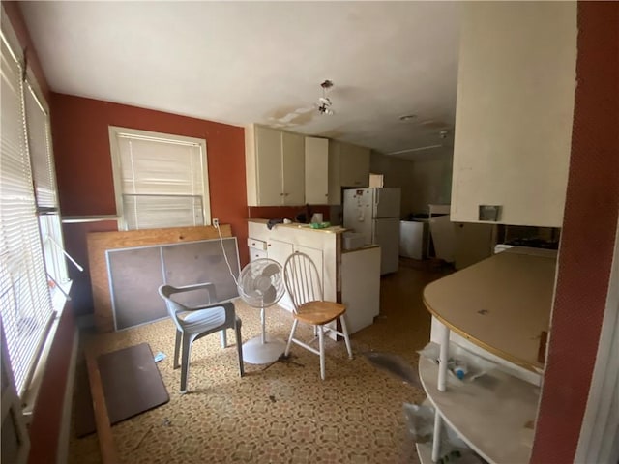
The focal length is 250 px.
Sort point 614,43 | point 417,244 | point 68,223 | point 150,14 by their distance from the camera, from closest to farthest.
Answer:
1. point 614,43
2. point 150,14
3. point 68,223
4. point 417,244

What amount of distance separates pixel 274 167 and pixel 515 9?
2.94 m

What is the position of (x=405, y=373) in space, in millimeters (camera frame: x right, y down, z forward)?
(740, 1090, 1949)

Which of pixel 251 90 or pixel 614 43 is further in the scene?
pixel 251 90

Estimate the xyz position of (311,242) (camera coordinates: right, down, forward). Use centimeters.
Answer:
(2, 10, 254)

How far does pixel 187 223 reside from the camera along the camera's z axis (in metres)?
3.14

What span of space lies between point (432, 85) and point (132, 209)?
323cm

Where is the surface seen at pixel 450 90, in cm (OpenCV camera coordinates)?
(126, -127, 227)

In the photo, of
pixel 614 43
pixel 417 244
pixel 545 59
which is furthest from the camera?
pixel 417 244

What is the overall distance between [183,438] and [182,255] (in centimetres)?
196

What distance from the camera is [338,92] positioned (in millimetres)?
2297

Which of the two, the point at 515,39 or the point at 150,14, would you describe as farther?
the point at 150,14

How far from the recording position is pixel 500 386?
116 cm

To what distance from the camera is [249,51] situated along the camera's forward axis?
1.67 metres

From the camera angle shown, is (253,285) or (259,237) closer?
(253,285)

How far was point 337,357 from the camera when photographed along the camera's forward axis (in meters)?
2.15

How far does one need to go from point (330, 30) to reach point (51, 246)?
8.82 feet

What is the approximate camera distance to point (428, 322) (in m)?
2.74

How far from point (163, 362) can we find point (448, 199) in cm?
614

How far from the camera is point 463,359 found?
1.32 m

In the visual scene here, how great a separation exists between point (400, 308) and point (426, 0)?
2.81m

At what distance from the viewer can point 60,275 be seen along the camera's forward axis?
89.1 inches

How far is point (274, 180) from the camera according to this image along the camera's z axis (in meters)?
3.52
